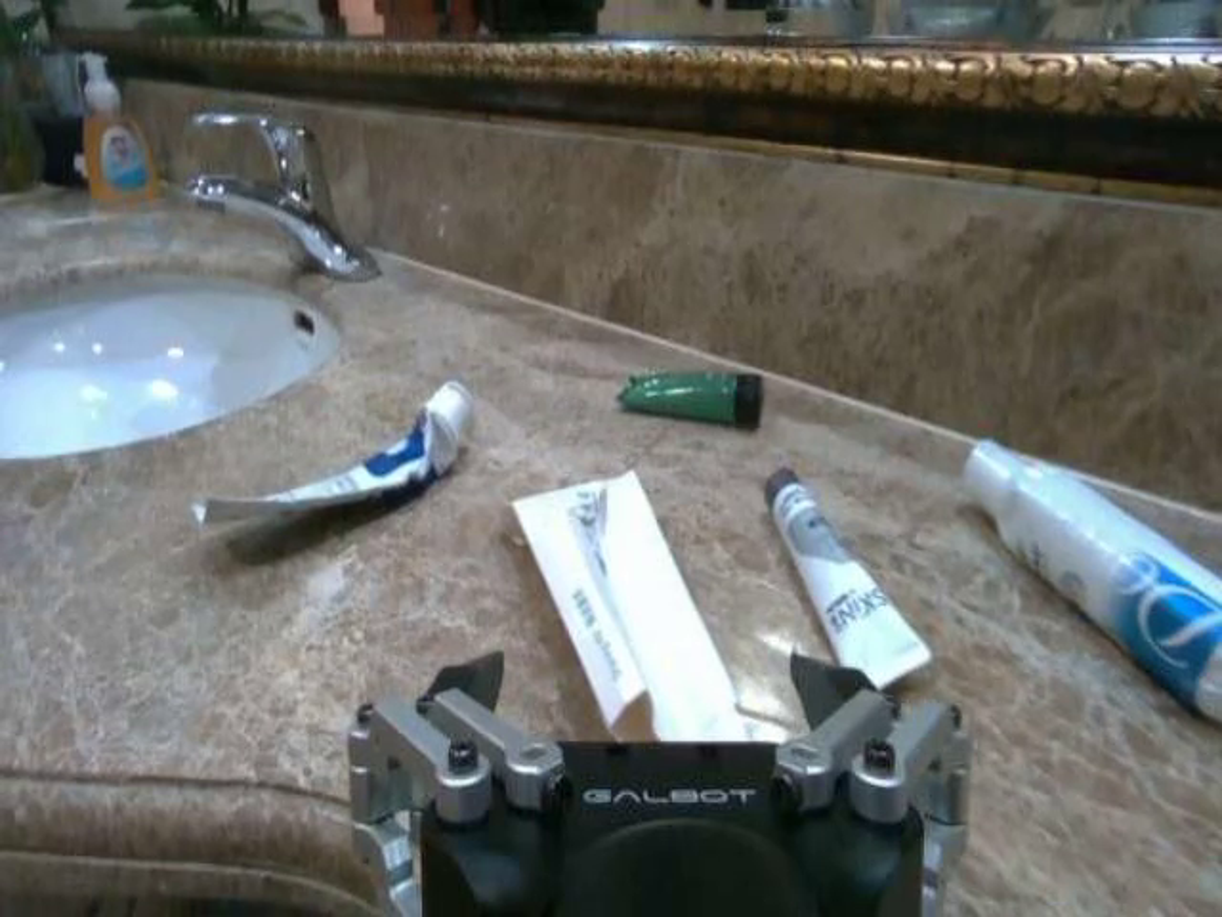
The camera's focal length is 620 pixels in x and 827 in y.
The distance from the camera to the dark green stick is 43.1cm.
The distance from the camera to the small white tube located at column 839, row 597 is 28.1cm.
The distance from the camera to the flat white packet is 27.3cm.
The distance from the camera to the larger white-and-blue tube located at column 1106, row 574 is 27.2cm.
